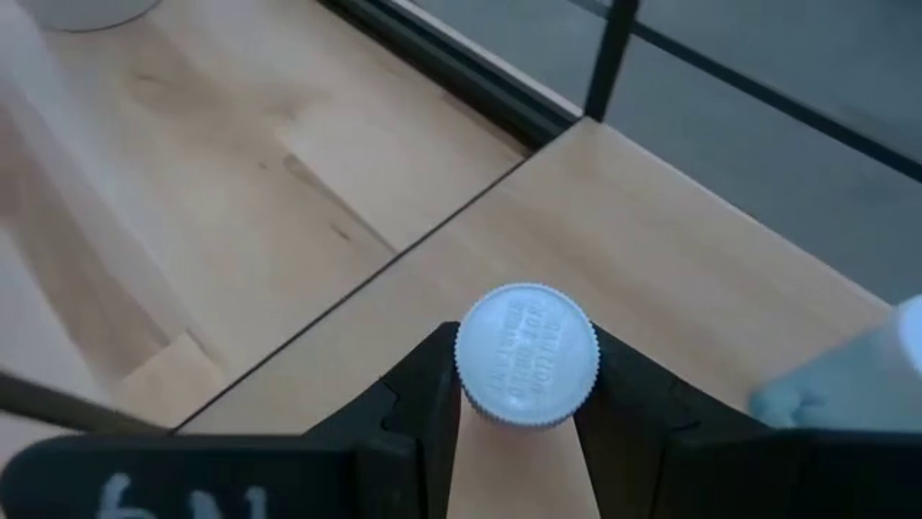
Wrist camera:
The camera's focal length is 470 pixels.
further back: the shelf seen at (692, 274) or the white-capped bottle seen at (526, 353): the shelf
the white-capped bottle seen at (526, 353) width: 26 mm
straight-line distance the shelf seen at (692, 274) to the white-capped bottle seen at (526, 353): 110 mm
